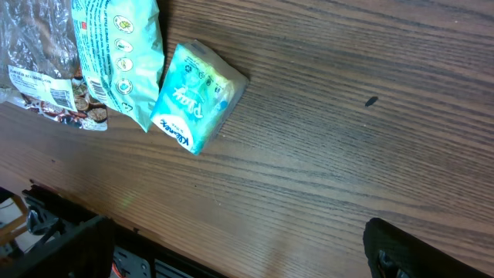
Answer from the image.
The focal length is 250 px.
Input: Which direction, right or left, is a sideways-moving arm going if it passes over the mint-green snack packet located at (116, 23) before the teal Play packet located at (204, 85)?
Output: Right.
Input: Which gripper side, left or right, should face the mint-green snack packet located at (116, 23) for a sideways push, as the camera sees it?
Output: Left.
